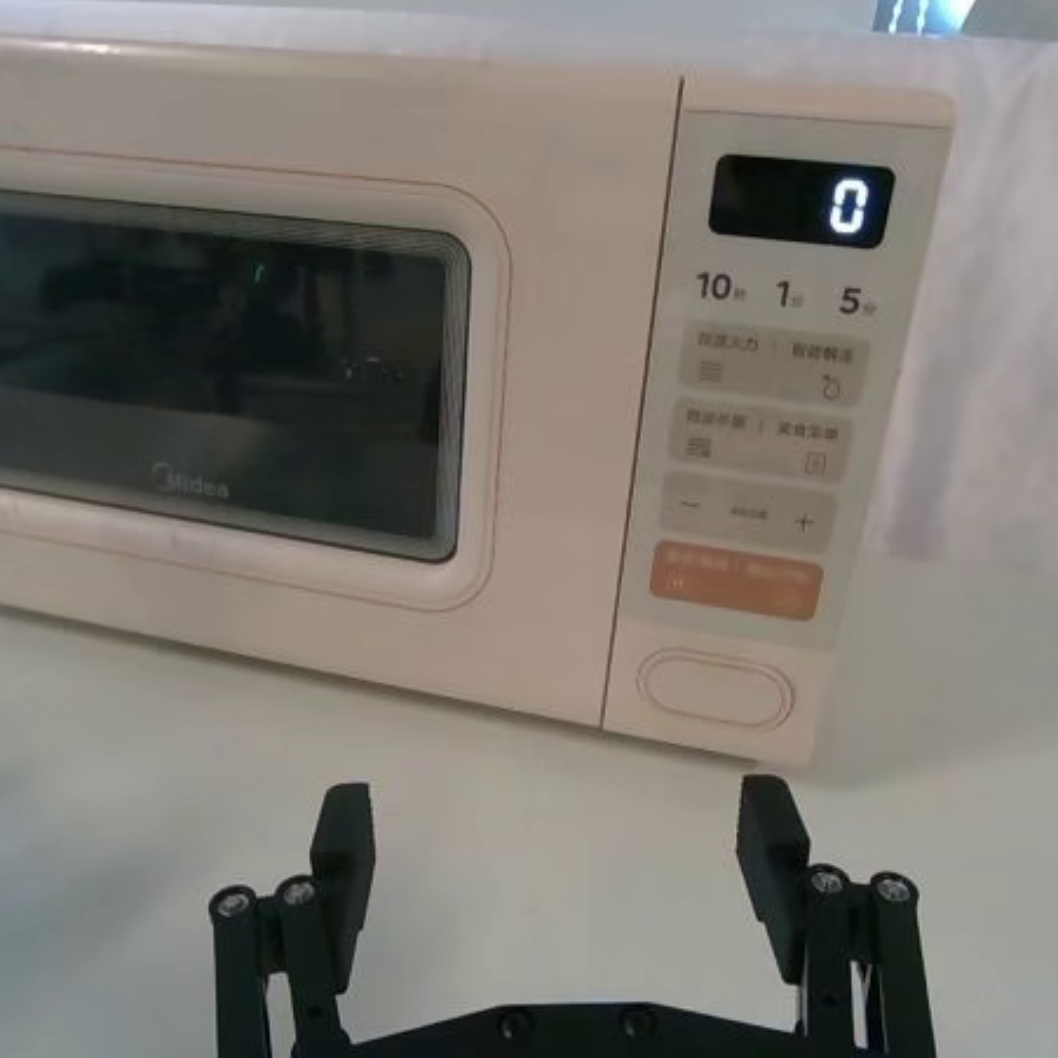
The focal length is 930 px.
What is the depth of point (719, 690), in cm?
34.4
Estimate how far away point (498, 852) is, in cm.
31.6
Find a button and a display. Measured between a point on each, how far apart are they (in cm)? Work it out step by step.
Button: at (735, 693), depth ≈ 34.3 cm
Display: at (777, 200), depth ≈ 27.9 cm
Difference in the image plane ≈ 16.2 cm
Depth difference = 34.3 - 27.9 = 6.4 cm
Straight-line distance = √(difference in the image plane² + depth difference²) = √(16.2² + 6.4²) = 17.4 cm
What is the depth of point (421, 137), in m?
0.298
